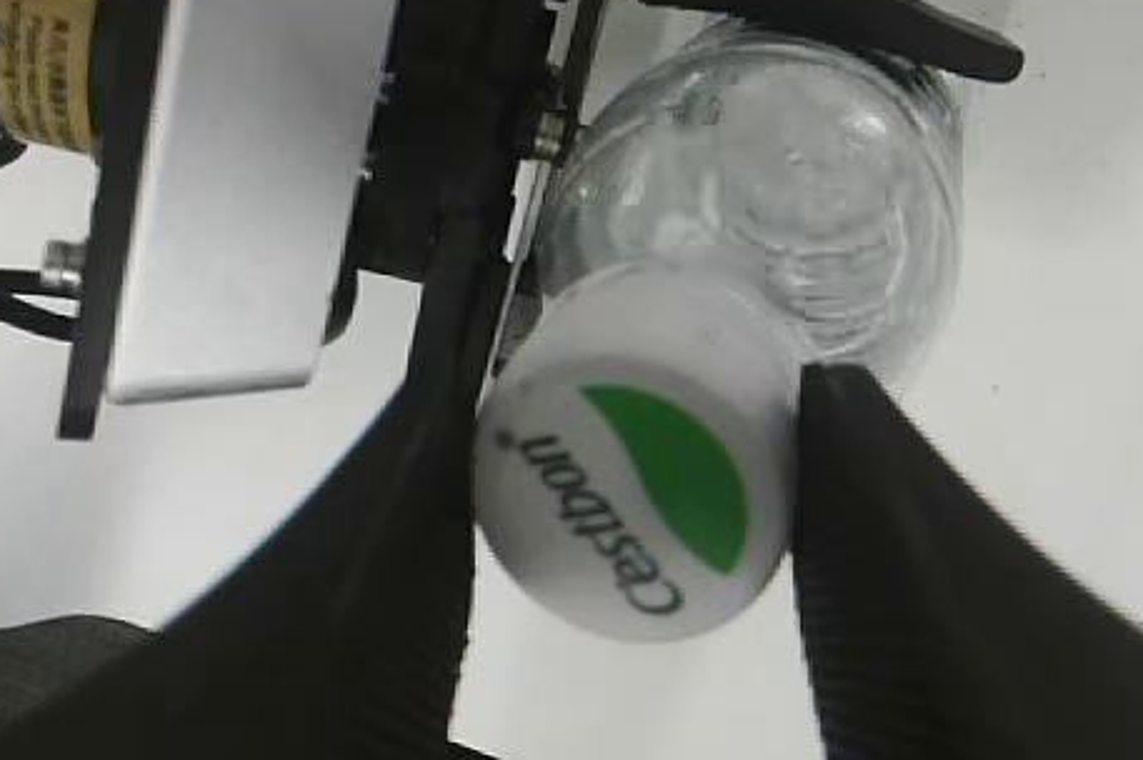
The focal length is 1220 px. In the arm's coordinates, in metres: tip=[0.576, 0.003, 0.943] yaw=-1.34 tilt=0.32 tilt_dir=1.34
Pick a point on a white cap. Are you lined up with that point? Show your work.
White cap: pixel (634, 493)
Spot straight below the gripper: (640, 457)
Gap right in the picture ≈ 0.001 m
Gap up in the picture ≈ 0.000 m
Picture right, in the arm's axes = (cos(yaw), sin(yaw)) = (cos(-1.34), sin(-1.34)) = (0.229, -0.973)
Picture up, in the arm's axes = (-sin(yaw), cos(yaw)) = (0.973, 0.229)
Move = gap right · picture right + gap up · picture up = 0.001 · (0.229, -0.973) + 0.000 · (0.973, 0.229) = (0.000, -0.001) m
Target = tip + move = (0.576, 0.003) + (0.000, -0.001) = (0.576, 0.002) m
Distance to move = √(0.000² + (-0.001)²) = 0.001 m
Lined up (within 0.02 m)? 0.001 < 0.02, so yes
